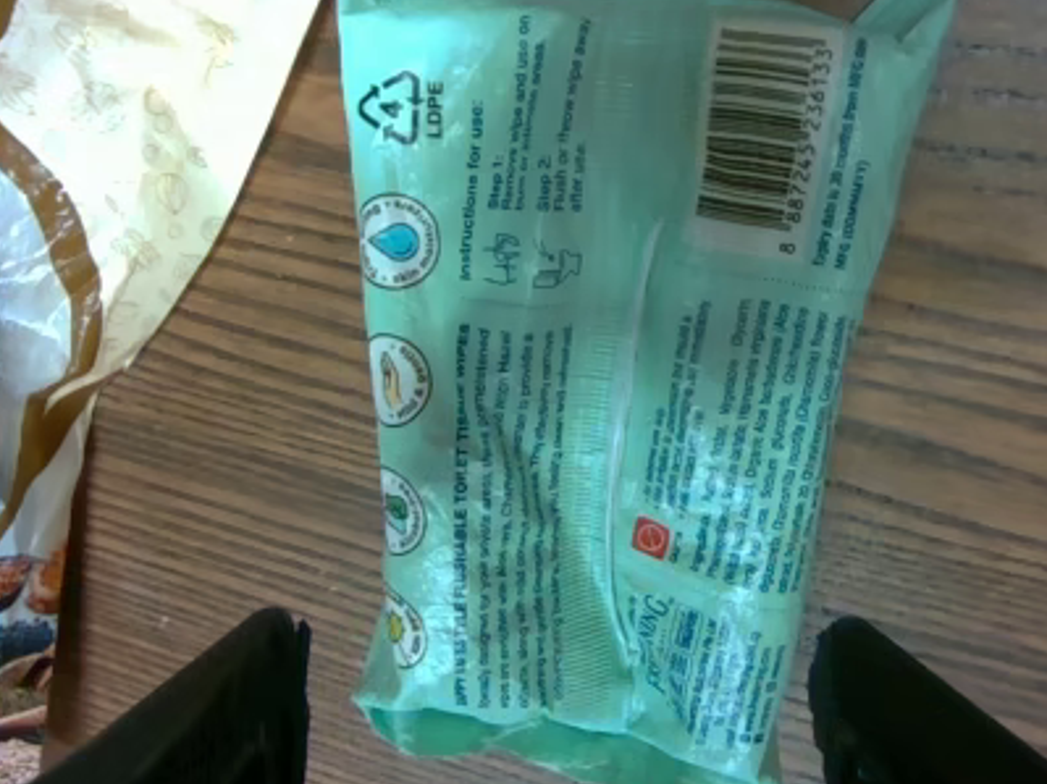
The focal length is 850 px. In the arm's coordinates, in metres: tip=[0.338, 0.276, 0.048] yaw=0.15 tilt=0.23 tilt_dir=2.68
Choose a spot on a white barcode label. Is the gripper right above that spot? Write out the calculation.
White barcode label: pixel (775, 58)
Where the gripper would land: (619, 542)
Error right in the picture ≈ 0.018 m
Error up in the picture ≈ 0.064 m
Picture right, in the arm's axes = (cos(yaw), sin(yaw)) = (cos(0.15), sin(0.15)) = (0.989, 0.149)
Picture up, in the arm's axes = (-sin(yaw), cos(yaw)) = (-0.149, 0.989)
Move = error right * picture right + error up * picture up = 0.018 * (0.989, 0.149) + 0.064 * (-0.149, 0.989) = (0.008, 0.066) m
Goal = tip + move = (0.338, 0.276) + (0.008, 0.066) = (0.346, 0.342) m
Distance to move = sqrt(0.008^2 + 0.066^2) = 0.066 m
Lined up (within 0.02 m)? 0.066 >= 0.02, so no
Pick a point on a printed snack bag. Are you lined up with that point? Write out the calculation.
Printed snack bag: pixel (27, 35)
Where the gripper would land: (619, 542)
Error right in the picture ≈ -0.101 m
Error up in the picture ≈ 0.069 m
Picture right, in the arm's axes = (cos(yaw), sin(yaw)) = (cos(0.15), sin(0.15)) = (0.989, 0.149)
Picture up, in the arm's axes = (-sin(yaw), cos(yaw)) = (-0.149, 0.989)
Move = error right * picture right + error up * picture up = -0.101 * (0.989, 0.149) + 0.069 * (-0.149, 0.989) = (-0.110, 0.053) m
Goal = tip + move = (0.338, 0.276) + (-0.110, 0.053) = (0.228, 0.329) m
Distance to move = sqrt((-0.110)^2 + 0.053^2) = 0.122 m
Lined up (within 0.02 m)? 0.122 >= 0.02, so no
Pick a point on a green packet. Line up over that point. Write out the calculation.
Green packet: pixel (633, 127)
Where the gripper would land: (619, 542)
Error right in the picture ≈ 0.000 m
Error up in the picture ≈ 0.057 m
Picture right, in the arm's axes = (cos(yaw), sin(yaw)) = (cos(0.15), sin(0.15)) = (0.989, 0.149)
Picture up, in the arm's axes = (-sin(yaw), cos(yaw)) = (-0.149, 0.989)
Move = error right * picture right + error up * picture up = 0.000 * (0.989, 0.149) + 0.057 * (-0.149, 0.989) = (-0.008, 0.056) m
Goal = tip + move = (0.338, 0.276) + (-0.008, 0.056) = (0.330, 0.332) m
Distance to move = sqrt((-0.008)^2 + 0.056^2) = 0.057 m
Already lined up (within 0.02 m)? 0.057 >= 0.02, so no
